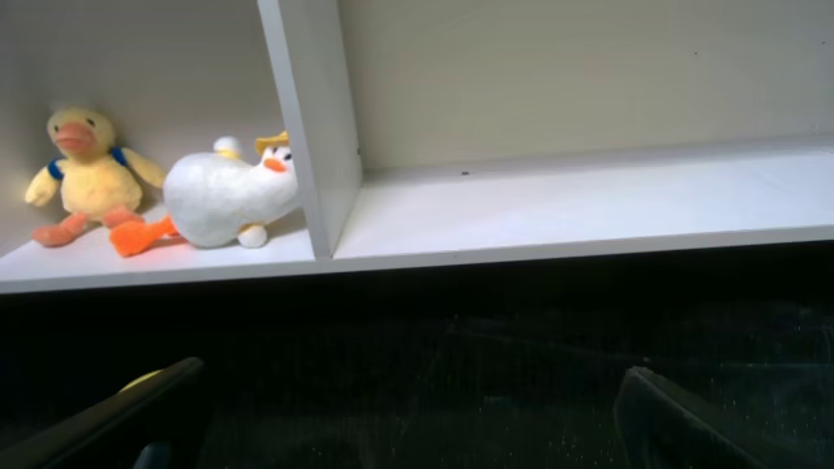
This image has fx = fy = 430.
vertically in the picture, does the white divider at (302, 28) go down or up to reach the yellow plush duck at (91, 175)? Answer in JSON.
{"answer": "down"}
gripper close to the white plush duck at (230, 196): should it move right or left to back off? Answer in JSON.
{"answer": "right"}
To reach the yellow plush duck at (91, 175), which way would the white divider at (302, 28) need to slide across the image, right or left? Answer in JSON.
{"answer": "left"}
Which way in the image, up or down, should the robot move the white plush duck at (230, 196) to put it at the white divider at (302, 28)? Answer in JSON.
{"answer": "up"}
